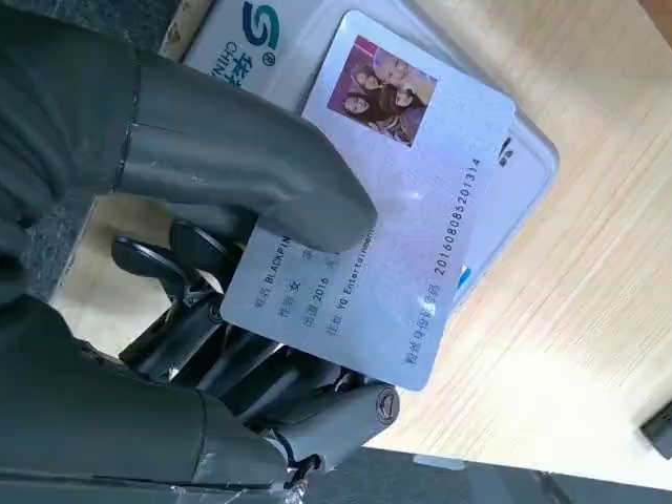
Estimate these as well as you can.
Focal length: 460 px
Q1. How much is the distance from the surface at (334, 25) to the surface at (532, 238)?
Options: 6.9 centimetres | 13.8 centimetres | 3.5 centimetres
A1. 13.8 centimetres

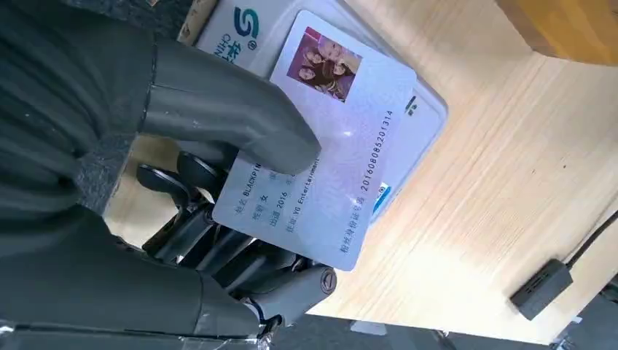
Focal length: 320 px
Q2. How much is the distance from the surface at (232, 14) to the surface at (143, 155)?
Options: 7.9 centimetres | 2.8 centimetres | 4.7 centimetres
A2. 7.9 centimetres

